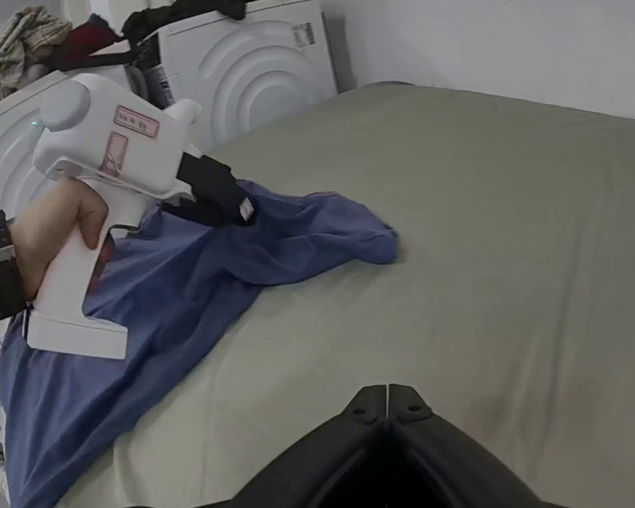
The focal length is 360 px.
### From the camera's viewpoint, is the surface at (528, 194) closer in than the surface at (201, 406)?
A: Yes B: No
B

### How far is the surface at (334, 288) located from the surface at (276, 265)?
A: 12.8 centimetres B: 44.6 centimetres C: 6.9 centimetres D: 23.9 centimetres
C

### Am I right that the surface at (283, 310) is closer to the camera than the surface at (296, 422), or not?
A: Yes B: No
B

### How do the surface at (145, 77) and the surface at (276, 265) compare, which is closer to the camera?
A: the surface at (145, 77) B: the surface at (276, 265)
B

